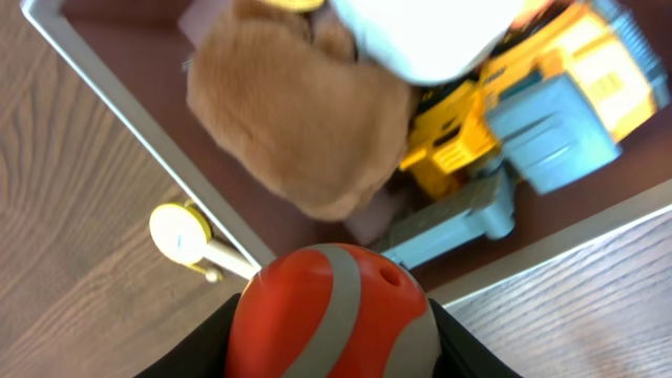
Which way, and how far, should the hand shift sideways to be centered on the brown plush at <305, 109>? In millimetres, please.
left by 12
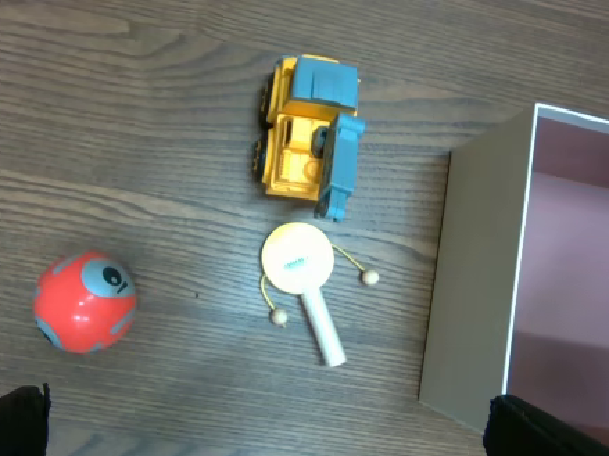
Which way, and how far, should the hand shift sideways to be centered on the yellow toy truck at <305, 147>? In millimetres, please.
right by 21
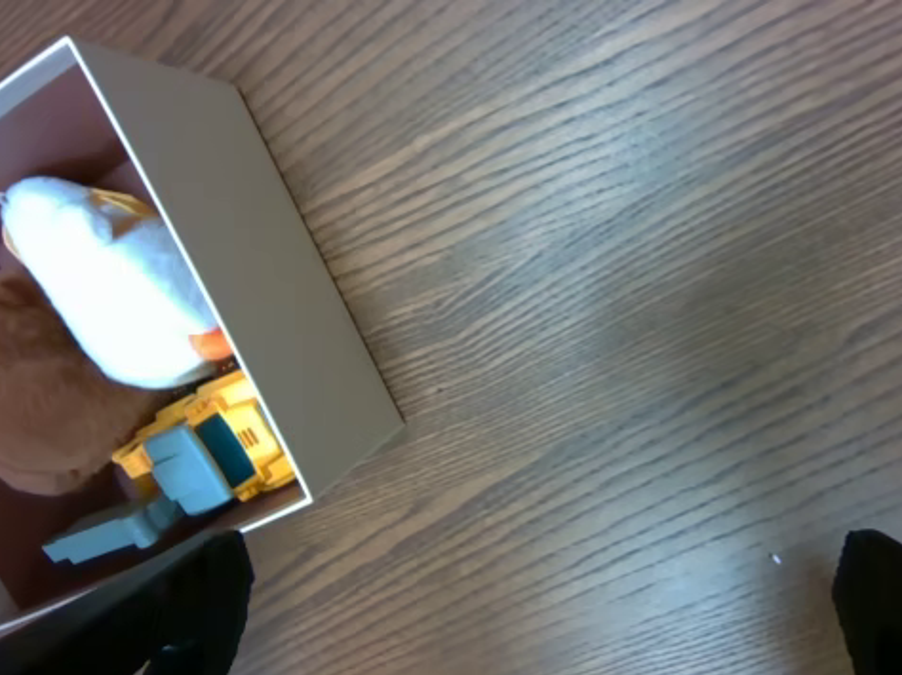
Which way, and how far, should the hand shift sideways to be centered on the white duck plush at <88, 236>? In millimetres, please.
left by 191
